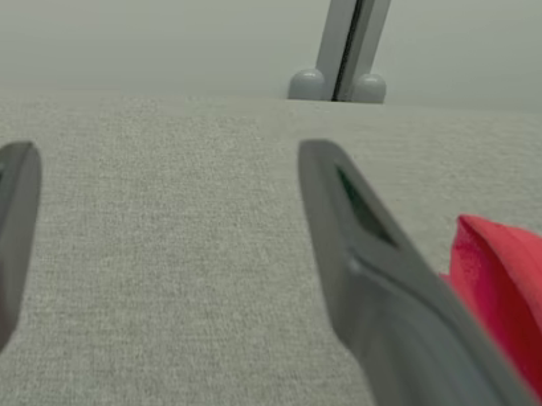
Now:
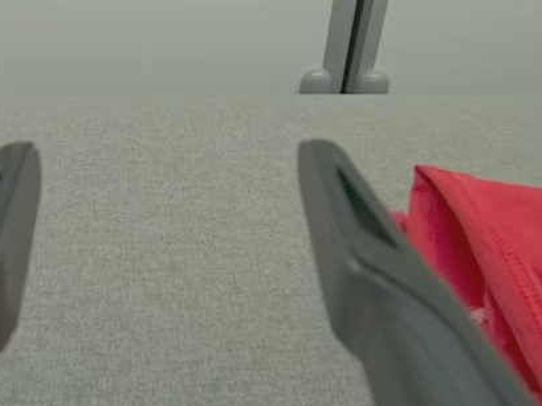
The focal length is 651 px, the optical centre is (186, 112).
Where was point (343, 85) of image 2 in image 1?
[336, 87]
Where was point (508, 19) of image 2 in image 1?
[517, 26]
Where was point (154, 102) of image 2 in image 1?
[125, 101]
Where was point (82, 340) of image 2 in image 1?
out of view
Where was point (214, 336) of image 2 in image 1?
out of view
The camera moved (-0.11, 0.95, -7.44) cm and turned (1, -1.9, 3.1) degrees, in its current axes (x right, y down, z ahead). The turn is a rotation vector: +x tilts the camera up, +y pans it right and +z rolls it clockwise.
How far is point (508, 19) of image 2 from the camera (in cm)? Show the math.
Same point in image 1: (517, 26)
Lens distortion: small
Corrected for the turn = (517, 26) rotated by (-1, 1.9, -3.1) degrees = (539, 18)
Shift in x = 539 - 508 = 31 px
Pixels from centre = 539 - 186 = 353 px
Depth = (focal length * move right - pixels from centre * move ahead) / shift = (651 * (-0.11) - 353 * (-7.44)) / 31 = (-71.61 - (-2626.32)) / 31 = 2554.71 / 31 = 82.4 cm
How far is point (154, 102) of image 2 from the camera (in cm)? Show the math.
Same point in image 1: (125, 101)
Lens distortion: small
Corrected for the turn = (125, 101) rotated by (-1, 1.9, -3.1) degrees = (147, 115)
Shift in y = 115 - 102 = 13 px
Pixels from centre = 115 - 112 = 3 px
Depth = (focal length * move down - pixels from centre * move ahead) / shift = (651 * 0.95 - 3 * (-7.44)) / 13 = (618.45 - (-22.32)) / 13 = 640.77 / 13 = 49.3 cm
